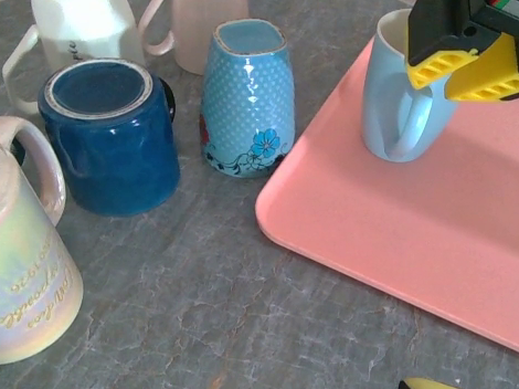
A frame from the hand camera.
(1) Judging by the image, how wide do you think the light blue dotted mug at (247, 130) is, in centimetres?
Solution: To grasp the light blue dotted mug at (247, 130), the gripper must open about 7.1 centimetres.
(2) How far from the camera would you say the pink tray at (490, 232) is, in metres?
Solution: From the lens, the pink tray at (490, 232) is about 0.353 metres away.
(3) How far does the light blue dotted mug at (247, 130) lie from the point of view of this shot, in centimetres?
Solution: The depth of the light blue dotted mug at (247, 130) is 33.4 centimetres.
